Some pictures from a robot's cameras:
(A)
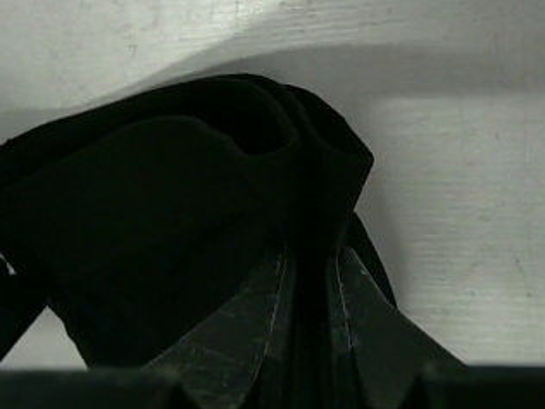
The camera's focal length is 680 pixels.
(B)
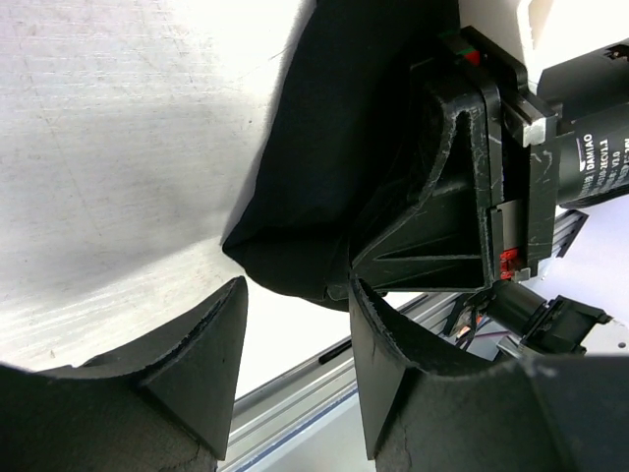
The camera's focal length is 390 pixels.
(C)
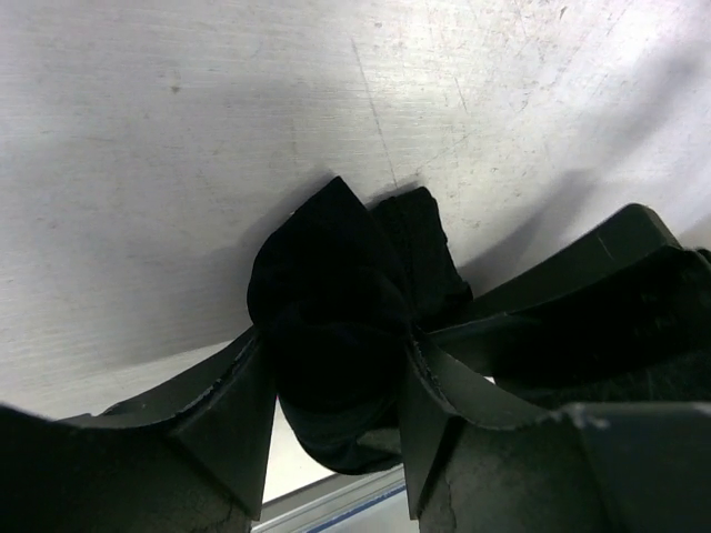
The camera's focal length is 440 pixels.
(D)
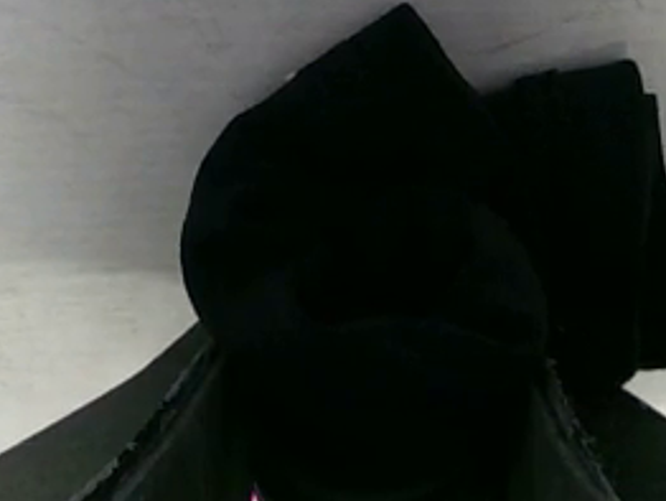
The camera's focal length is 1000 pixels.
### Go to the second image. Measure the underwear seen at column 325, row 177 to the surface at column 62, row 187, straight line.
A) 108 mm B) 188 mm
A)

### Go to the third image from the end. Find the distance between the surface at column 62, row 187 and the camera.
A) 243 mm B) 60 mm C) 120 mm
C)

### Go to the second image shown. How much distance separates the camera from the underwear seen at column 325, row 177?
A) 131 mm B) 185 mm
B)

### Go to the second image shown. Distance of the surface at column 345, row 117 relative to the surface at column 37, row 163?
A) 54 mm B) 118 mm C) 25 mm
B)

